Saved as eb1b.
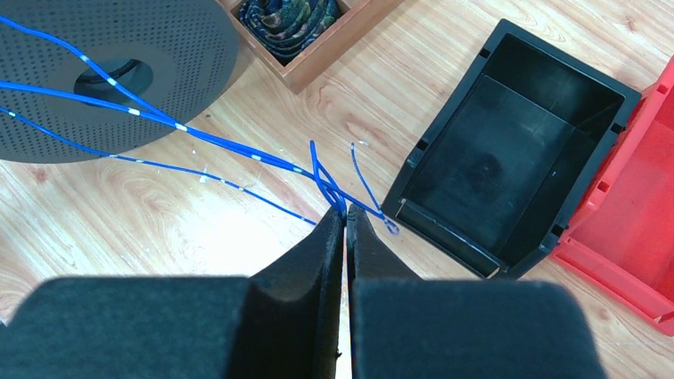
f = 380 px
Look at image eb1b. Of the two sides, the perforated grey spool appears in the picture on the left.
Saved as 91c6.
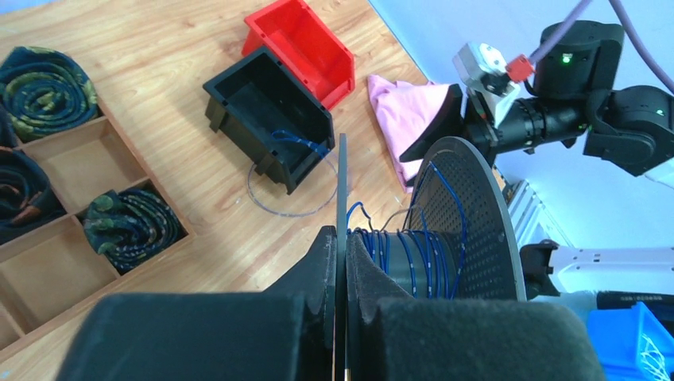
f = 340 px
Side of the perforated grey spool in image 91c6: right.
